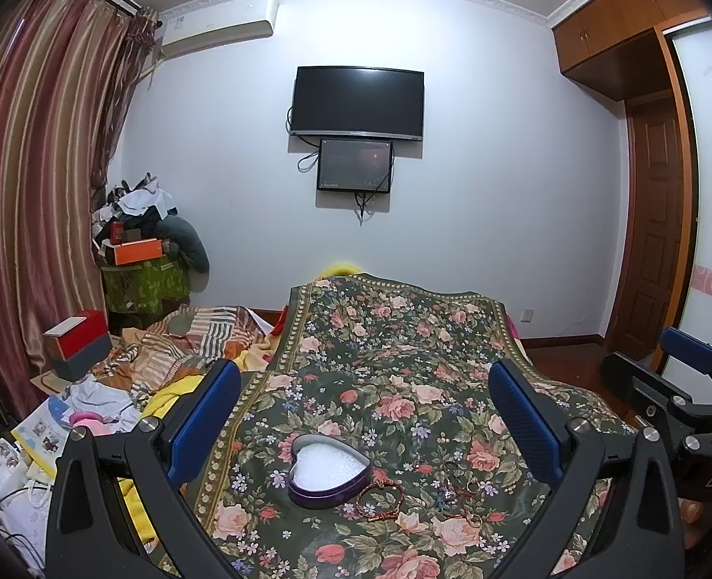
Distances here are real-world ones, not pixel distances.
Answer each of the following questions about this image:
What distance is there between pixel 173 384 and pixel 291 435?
0.288 m

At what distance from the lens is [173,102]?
141.2 centimetres

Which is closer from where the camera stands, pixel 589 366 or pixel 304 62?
pixel 304 62

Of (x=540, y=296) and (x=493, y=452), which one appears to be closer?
(x=493, y=452)

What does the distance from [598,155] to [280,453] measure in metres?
2.498

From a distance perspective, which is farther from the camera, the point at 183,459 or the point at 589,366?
the point at 589,366

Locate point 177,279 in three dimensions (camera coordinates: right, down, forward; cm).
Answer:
(-107.8, -5.2, 154.9)

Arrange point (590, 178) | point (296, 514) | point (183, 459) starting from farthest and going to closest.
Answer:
1. point (590, 178)
2. point (296, 514)
3. point (183, 459)

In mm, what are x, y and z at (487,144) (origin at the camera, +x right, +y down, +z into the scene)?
(790, -866, 1492)

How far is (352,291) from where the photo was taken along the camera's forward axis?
0.947m

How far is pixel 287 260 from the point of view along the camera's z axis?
1.706 m

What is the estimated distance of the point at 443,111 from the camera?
1448 millimetres

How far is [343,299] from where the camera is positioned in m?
0.906

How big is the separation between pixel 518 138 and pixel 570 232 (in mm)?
739

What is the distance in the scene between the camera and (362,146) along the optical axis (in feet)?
4.754

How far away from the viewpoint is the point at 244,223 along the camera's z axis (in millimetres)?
1641

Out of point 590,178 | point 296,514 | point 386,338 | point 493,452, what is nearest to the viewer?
point 296,514

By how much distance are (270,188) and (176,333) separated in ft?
3.216

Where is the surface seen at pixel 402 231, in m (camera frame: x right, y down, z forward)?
(0.264, -0.333, 1.650)

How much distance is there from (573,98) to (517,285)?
1495mm

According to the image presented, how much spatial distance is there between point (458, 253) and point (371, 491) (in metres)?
1.578

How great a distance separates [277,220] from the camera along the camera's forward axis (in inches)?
64.49

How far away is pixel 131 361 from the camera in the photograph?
2.281 feet
